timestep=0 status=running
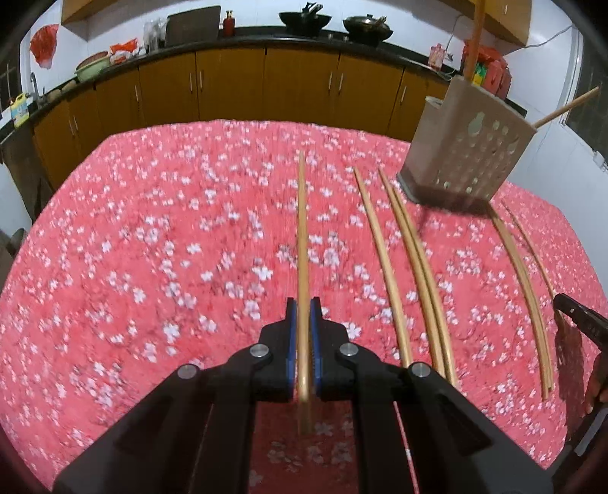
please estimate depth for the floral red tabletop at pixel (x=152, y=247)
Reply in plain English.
The floral red tabletop at pixel (x=152, y=247) sits 15.7 centimeters from the camera.

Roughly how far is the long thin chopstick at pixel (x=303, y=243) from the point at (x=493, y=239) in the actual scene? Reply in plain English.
The segment joining the long thin chopstick at pixel (x=303, y=243) and the point at (x=493, y=239) has a length of 23.7 centimeters.

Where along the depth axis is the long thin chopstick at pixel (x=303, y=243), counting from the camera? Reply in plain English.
Looking through the camera, the long thin chopstick at pixel (x=303, y=243) is about 16.4 centimeters away.

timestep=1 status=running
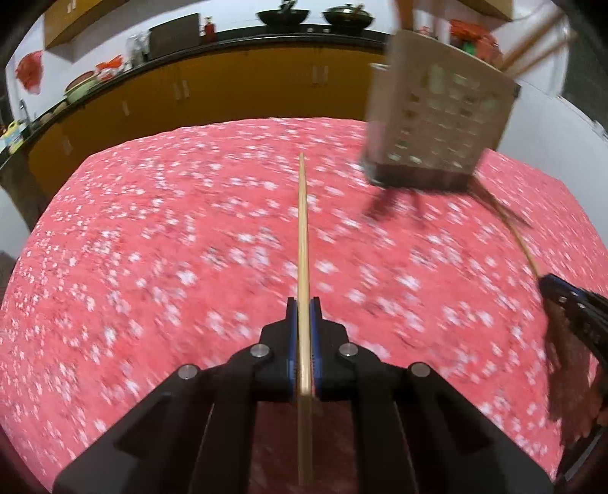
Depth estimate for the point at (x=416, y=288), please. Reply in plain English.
In camera coordinates, the point at (x=416, y=288) has a depth of 13.9 centimeters.

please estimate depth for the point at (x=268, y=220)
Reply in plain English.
The camera is separated from the point at (x=268, y=220) by 17.4 centimeters.

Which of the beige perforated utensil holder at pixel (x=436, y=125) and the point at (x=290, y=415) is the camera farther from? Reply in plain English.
Of the two, the beige perforated utensil holder at pixel (x=436, y=125) and the point at (x=290, y=415), the farther is the beige perforated utensil holder at pixel (x=436, y=125).

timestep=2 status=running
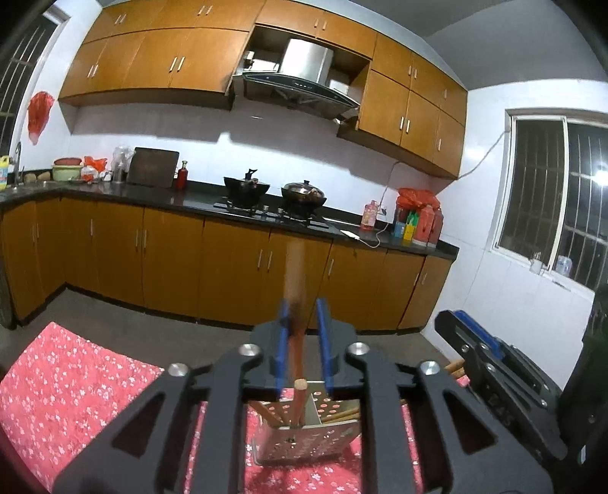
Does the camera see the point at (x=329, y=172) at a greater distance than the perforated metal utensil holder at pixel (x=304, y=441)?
Yes

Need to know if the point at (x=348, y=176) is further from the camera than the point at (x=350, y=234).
Yes

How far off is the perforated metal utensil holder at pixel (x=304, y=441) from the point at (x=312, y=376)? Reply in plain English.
The distance separating the point at (x=312, y=376) and the perforated metal utensil holder at pixel (x=304, y=441) is roughly 111.5 centimeters.

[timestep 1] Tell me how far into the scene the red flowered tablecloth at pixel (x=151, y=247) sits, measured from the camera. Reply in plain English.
The picture puts the red flowered tablecloth at pixel (x=151, y=247) at a depth of 15.5 centimeters.

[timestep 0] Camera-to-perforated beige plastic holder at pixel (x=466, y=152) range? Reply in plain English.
From the look of it, the perforated beige plastic holder at pixel (x=466, y=152) is 17.4 centimeters from the camera.

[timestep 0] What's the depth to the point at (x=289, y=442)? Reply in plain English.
The point at (x=289, y=442) lies at roughly 9.2 centimeters from the camera.

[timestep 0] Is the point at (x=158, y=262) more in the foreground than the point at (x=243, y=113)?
Yes

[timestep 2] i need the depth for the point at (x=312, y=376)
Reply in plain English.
The z-distance from the camera to the point at (x=312, y=376) is 119.1 centimeters.

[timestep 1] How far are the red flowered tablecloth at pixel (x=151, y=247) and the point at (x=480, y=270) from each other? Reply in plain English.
The actual distance between the red flowered tablecloth at pixel (x=151, y=247) and the point at (x=480, y=270) is close to 26.1 centimeters.

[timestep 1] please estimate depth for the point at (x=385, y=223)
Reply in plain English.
The estimated depth of the point at (x=385, y=223) from the camera is 17.5 centimeters.

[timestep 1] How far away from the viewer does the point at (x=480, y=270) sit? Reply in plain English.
Relative to the camera, the point at (x=480, y=270) sits at a depth of 14.7 centimeters.

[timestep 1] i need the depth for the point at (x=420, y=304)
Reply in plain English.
From the lens, the point at (x=420, y=304) is about 13.2 centimeters away.

